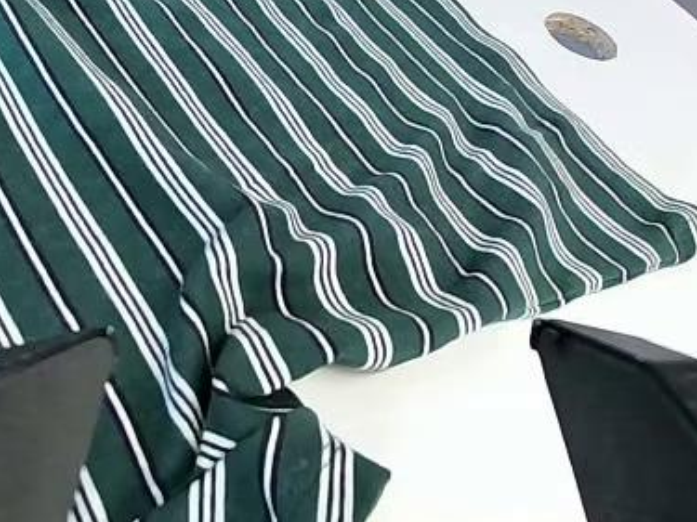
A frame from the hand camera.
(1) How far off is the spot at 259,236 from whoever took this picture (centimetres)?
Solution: Approx. 20.7 cm
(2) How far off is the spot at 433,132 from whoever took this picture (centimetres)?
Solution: Approx. 28.6 cm
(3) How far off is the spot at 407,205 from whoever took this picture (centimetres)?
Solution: Approx. 24.8 cm
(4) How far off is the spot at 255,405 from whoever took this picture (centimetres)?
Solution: Approx. 17.1 cm
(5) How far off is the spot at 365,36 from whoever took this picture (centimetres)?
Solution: Approx. 32.1 cm
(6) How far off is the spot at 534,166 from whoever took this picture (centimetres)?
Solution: Approx. 28.2 cm
